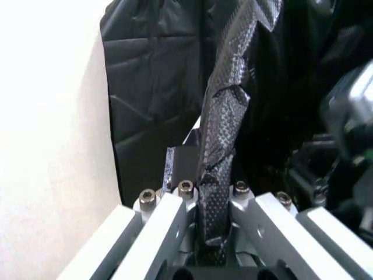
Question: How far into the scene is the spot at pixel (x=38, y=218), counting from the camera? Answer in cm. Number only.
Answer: 37.4

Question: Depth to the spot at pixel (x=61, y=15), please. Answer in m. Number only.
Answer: 0.296

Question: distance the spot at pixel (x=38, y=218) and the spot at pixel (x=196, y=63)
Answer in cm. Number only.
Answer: 38.9

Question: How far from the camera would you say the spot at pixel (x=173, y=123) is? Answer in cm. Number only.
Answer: 37.6

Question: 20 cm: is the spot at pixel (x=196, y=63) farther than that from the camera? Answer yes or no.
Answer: yes

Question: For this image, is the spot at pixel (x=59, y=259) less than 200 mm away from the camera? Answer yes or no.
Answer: no

